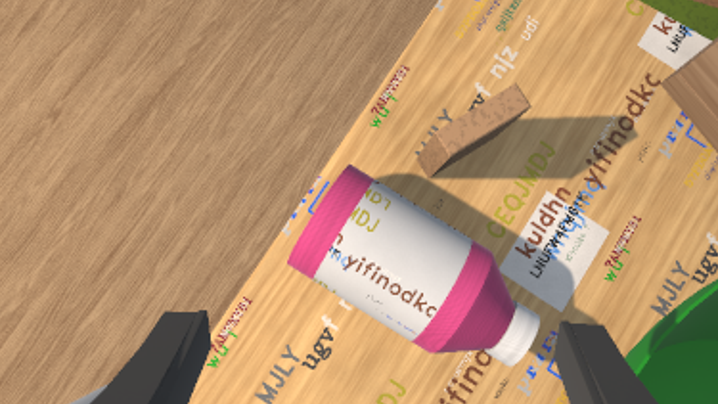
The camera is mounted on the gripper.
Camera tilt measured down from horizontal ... 84 degrees
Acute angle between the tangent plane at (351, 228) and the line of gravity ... 89 degrees
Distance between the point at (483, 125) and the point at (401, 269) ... 7.6 cm
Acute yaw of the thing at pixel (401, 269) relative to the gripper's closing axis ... 30 degrees
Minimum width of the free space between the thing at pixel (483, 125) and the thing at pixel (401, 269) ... 2.1 cm
